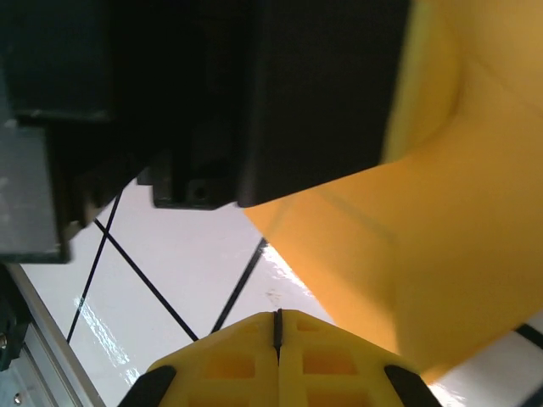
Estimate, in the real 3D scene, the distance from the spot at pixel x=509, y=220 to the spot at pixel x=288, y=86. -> 77 mm
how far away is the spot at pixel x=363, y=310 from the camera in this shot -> 122 mm
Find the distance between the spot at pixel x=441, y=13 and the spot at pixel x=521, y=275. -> 83 mm
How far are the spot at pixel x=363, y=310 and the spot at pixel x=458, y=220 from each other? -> 45 mm
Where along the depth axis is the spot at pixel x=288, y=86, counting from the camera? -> 68 mm
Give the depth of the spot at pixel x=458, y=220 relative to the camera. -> 104 mm
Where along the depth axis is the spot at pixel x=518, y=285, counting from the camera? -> 96 mm
